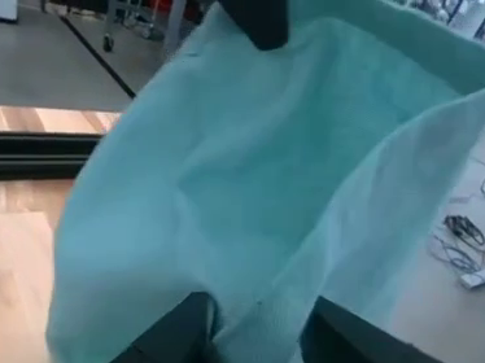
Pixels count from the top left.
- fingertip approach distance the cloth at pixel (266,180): 0.047m
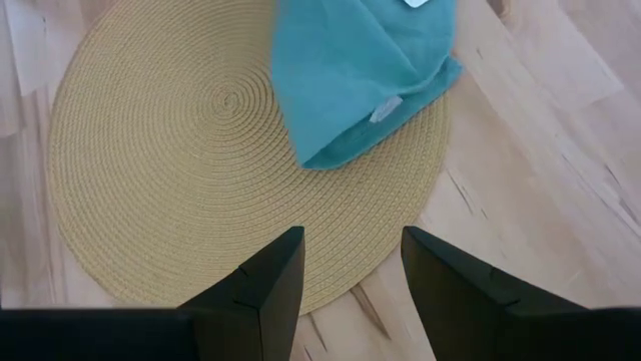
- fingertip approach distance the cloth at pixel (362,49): 0.166m
